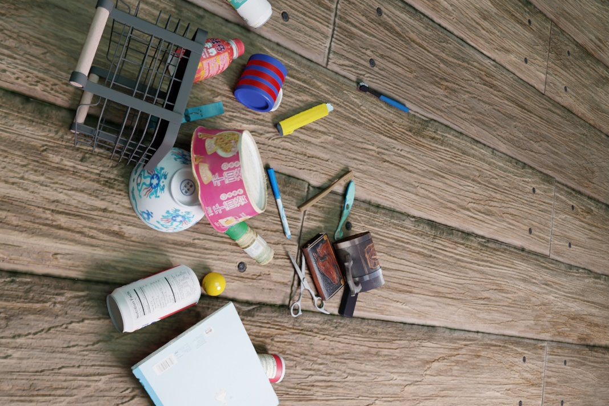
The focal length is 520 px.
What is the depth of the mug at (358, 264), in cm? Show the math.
Edges: (349, 235), (368, 290)
Actual span: about 11.8 cm
Span in the image = sqrt((368 - 349)^2 + (290 - 235)^2) = 58 px
Distance from the camera = focal length * actual span / span in the image = 520 * 11.8 / 58 = 105.8 cm
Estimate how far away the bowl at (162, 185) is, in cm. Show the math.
Edges: (172, 148), (190, 226)
Actual span: about 13.2 cm
Span in the image = sqrt((190 - 172)^2 + (226 - 148)^2) = 80 px
Distance from the camera = focal length * actual span / span in the image = 520 * 13.2 / 80 = 85.8 cm
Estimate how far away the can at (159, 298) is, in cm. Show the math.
Edges: (109, 316), (198, 278)
Actual span: about 15.1 cm
Span in the image = sqrt((198 - 109)^2 + (316 - 278)^2) = 97 px
Distance from the camera = focal length * actual span / span in the image = 520 * 15.1 / 97 = 80.9 cm
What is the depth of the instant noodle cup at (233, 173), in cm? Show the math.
Edges: (199, 126), (223, 232)
Actual span: about 17.8 cm
Span in the image = sqrt((223 - 199)^2 + (232 - 126)^2) = 109 px
Distance from the camera = focal length * actual span / span in the image = 520 * 17.8 / 109 = 84.9 cm
